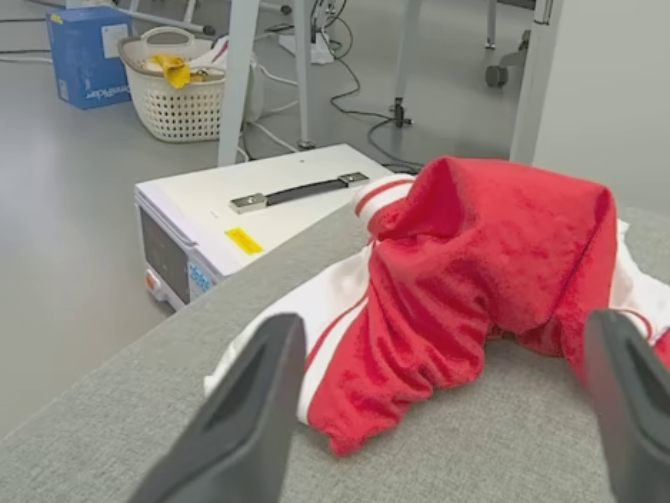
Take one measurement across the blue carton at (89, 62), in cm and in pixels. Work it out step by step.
Real span ≈ 19.3 cm
Endpoints: (89, 6), (89, 107)
Apparent span = 107 - 6 = 101 px
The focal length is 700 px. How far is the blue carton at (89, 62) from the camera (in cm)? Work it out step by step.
Depth = focal length * real span / apparent span = 700 * 19.3 / 101 = 133.8 cm
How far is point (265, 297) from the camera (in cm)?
36.1
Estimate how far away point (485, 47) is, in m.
2.128
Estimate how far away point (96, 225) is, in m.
1.127
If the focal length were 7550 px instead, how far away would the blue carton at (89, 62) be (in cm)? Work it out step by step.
Depth = focal length * real span / apparent span = 7550 * 19.3 / 101 = 1442.7 cm
